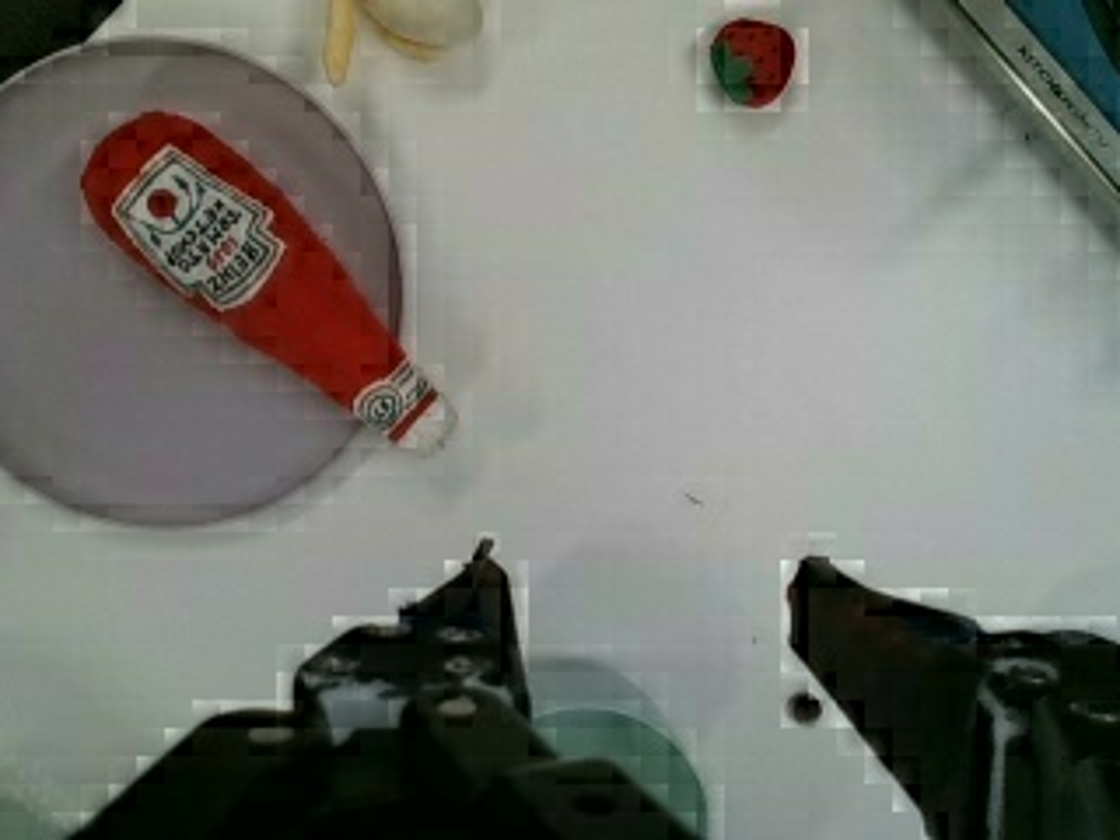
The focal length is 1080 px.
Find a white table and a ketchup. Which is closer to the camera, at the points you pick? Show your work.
White table: pixel (771, 330), depth ≈ 55.6 cm
Ketchup: pixel (260, 271), depth ≈ 49.9 cm
Comparison: 49.9 < 55.6
Closer to the camera: ketchup
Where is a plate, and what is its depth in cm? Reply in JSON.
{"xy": [40, 383], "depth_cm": 52.2}
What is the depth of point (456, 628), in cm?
13.5
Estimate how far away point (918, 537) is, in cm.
55.7
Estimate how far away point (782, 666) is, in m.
0.56
